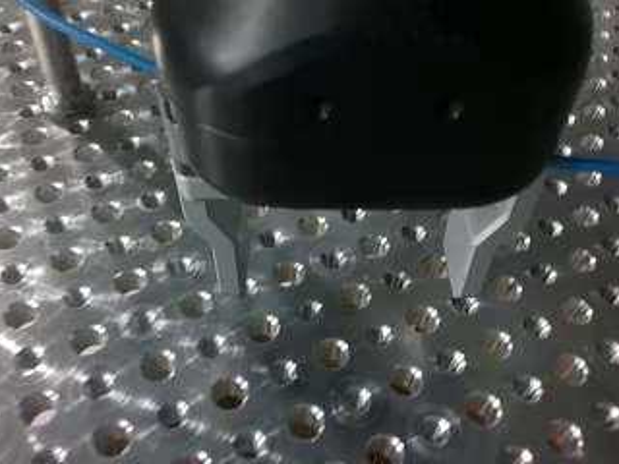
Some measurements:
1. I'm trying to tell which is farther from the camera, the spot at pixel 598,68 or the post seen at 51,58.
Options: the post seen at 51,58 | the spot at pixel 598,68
the spot at pixel 598,68
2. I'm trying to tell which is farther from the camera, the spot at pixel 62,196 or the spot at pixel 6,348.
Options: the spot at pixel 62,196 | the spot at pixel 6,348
the spot at pixel 62,196
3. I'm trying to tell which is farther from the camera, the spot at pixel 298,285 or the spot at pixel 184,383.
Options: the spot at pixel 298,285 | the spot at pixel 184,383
the spot at pixel 298,285
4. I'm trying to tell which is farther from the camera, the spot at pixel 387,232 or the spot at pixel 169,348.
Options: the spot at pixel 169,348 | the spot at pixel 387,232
the spot at pixel 387,232
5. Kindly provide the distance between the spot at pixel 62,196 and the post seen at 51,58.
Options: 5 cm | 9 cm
5 cm
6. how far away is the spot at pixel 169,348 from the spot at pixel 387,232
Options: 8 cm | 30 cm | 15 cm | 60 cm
8 cm
